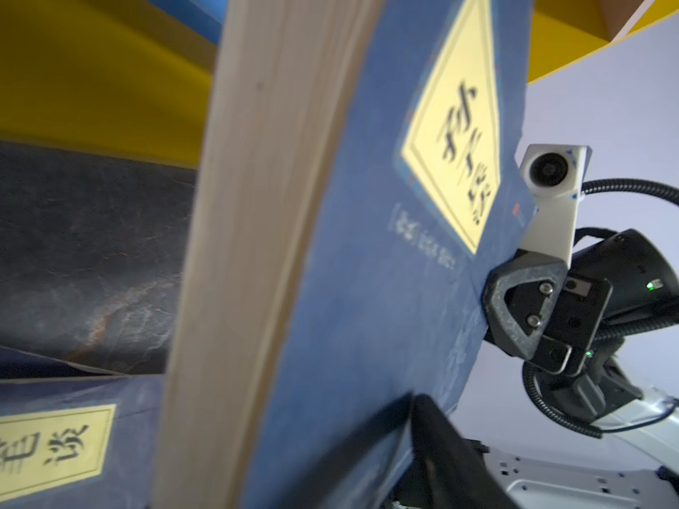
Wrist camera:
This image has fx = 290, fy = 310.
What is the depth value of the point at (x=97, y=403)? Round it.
Around 14 centimeters.

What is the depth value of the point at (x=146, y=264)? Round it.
Around 22 centimeters.

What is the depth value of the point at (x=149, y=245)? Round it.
Around 22 centimeters.

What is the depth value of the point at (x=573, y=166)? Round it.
Around 20 centimeters.

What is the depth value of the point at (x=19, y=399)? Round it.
Around 12 centimeters.

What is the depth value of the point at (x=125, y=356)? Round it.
Around 19 centimeters.

